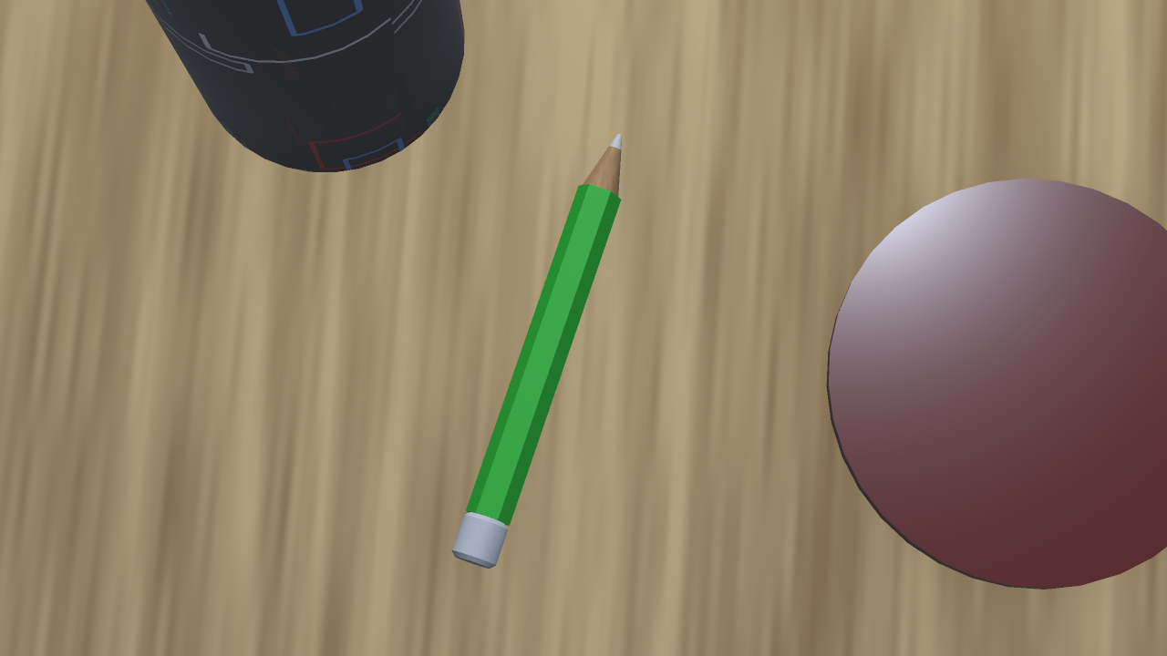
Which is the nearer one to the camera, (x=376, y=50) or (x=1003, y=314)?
(x=376, y=50)

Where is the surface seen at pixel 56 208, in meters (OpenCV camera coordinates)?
(-0.117, -0.027, 0.467)

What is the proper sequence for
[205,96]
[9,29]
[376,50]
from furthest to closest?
[9,29] > [205,96] > [376,50]

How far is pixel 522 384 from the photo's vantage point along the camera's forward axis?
0.450m

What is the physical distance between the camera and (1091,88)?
47.3 cm

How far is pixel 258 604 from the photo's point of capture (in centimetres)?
45.1

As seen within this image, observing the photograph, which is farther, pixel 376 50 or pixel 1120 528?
pixel 1120 528

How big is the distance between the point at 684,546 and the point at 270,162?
12.5 centimetres

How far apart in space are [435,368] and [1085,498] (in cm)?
14.3

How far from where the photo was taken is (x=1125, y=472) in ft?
1.485

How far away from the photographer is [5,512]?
454mm

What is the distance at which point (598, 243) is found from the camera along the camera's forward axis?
45.8 cm

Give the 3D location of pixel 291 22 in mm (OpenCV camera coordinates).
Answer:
(-51, -53, 366)

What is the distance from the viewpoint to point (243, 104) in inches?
16.51

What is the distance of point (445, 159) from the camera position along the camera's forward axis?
0.469m

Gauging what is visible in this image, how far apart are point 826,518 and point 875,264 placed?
0.186 feet

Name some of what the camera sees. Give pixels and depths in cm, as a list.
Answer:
- pencil [541, 363]: 45.1 cm

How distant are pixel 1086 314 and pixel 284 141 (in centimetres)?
17.7
